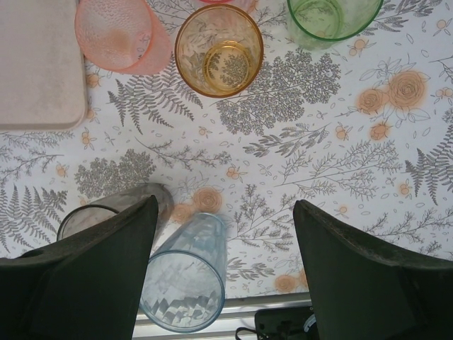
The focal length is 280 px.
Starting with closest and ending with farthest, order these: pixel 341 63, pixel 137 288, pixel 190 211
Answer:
pixel 137 288 < pixel 341 63 < pixel 190 211

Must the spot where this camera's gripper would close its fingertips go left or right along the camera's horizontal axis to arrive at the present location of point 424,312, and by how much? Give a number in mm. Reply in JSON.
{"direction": "right", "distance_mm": 41}

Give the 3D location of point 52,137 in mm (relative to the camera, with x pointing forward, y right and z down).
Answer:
(385, -244, -43)

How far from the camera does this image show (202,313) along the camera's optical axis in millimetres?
255

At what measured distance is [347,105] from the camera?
1.114 feet

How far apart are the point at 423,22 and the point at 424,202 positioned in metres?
0.216

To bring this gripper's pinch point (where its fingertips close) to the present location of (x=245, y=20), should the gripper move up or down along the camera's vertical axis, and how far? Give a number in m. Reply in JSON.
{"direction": "up", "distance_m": 0.155}

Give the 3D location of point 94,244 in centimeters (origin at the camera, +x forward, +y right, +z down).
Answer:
(8.4, -4.1, 2.3)

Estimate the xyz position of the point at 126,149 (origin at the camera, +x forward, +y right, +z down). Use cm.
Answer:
(37.7, -13.7, -2.6)

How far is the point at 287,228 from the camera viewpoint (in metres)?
0.375

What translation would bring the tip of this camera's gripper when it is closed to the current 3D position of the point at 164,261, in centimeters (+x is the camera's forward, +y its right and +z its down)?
(10.2, -5.6, 6.4)

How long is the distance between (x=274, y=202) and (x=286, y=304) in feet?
0.502

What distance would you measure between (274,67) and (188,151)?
0.152m

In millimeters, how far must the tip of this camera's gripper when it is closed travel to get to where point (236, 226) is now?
240

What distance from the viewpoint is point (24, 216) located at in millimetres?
412

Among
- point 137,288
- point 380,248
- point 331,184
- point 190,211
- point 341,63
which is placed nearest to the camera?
point 380,248

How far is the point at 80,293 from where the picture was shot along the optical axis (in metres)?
0.073

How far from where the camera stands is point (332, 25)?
0.324 metres

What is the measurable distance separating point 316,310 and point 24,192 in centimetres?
44.5

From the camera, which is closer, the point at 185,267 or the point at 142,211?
the point at 142,211

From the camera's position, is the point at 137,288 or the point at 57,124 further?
the point at 57,124

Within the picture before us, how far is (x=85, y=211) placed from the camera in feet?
0.812

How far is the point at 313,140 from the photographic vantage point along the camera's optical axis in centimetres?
35.1

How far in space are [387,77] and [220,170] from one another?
233 millimetres

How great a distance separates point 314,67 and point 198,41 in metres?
0.142

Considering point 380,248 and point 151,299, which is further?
point 151,299

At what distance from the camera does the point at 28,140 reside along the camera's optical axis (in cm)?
38.9
